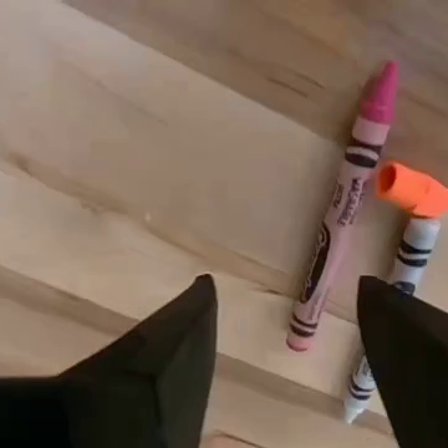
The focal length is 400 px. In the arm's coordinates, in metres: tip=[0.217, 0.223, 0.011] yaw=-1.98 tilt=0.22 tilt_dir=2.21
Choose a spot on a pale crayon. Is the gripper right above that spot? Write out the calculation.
Pale crayon: at (417, 249)
Going straight down, the gripper lands at: (296, 251)
Gap right in the picture: about 0.034 m
Gap up in the picture: about 0.007 m
Picture right, in the arm's axes = (cos(yaw), sin(yaw)) = (cos(-1.98), sin(-1.98)) = (-0.398, -0.917)
Picture up, in the arm's axes = (-sin(yaw), cos(yaw)) = (0.917, -0.398)
Move = gap right * picture right + gap up * picture up = 0.034 * (-0.398, -0.917) + 0.007 * (0.917, -0.398) = (-0.007, -0.034) m
Goal = tip + move = (0.217, 0.223) + (-0.007, -0.034) = (0.210, 0.189) m
Length of the move = sqrt((-0.007)^2 + (-0.034)^2) = 0.035 m
Lined up (within 0.02 m)? 0.035 >= 0.02, so no
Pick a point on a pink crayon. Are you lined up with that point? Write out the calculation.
Pink crayon: at (337, 213)
Going straight down, the gripper lands at: (296, 251)
Gap right in the picture: about 0.011 m
Gap up in the picture: about 0.016 m
Picture right, in the arm's axes = (cos(yaw), sin(yaw)) = (cos(-1.98), sin(-1.98)) = (-0.398, -0.917)
Picture up, in the arm's axes = (-sin(yaw), cos(yaw)) = (0.917, -0.398)
Move = gap right * picture right + gap up * picture up = 0.011 * (-0.398, -0.917) + 0.016 * (0.917, -0.398) = (0.010, -0.016) m
Goal = tip + move = (0.217, 0.223) + (0.010, -0.016) = (0.227, 0.207) m
Length of the move = sqrt(0.010^2 + (-0.016)^2) = 0.019 m
Lined up (within 0.02 m)? 0.019 < 0.02, so yes
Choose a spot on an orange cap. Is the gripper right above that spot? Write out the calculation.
Orange cap: at (417, 191)
Going straight down, the gripper lands at: (296, 251)
Gap right in the picture: about 0.030 m
Gap up in the picture: about 0.026 m
Picture right, in the arm's axes = (cos(yaw), sin(yaw)) = (cos(-1.98), sin(-1.98)) = (-0.398, -0.917)
Picture up, in the arm's axes = (-sin(yaw), cos(yaw)) = (0.917, -0.398)
Move = gap right * picture right + gap up * picture up = 0.030 * (-0.398, -0.917) + 0.026 * (0.917, -0.398) = (0.012, -0.038) m
Goal = tip + move = (0.217, 0.223) + (0.012, -0.038) = (0.229, 0.185) m
Length of the move = sqrt(0.012^2 + (-0.038)^2) = 0.040 m
Lined up (within 0.02 m)? 0.040 >= 0.02, so no
